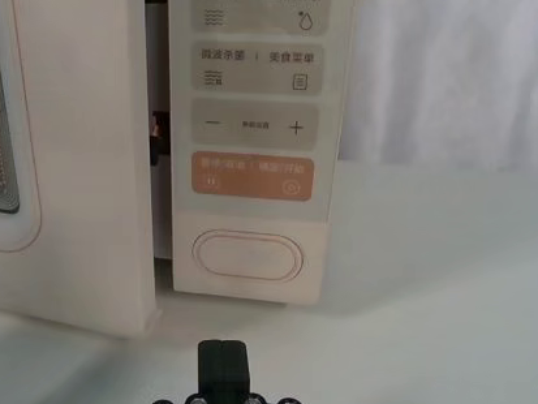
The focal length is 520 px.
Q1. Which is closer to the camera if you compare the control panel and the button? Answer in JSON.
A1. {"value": "control panel"}

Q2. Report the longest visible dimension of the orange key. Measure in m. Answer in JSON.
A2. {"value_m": 0.058}

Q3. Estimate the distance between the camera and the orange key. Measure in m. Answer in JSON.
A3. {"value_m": 0.248}

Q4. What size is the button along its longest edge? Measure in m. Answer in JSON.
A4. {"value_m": 0.057}

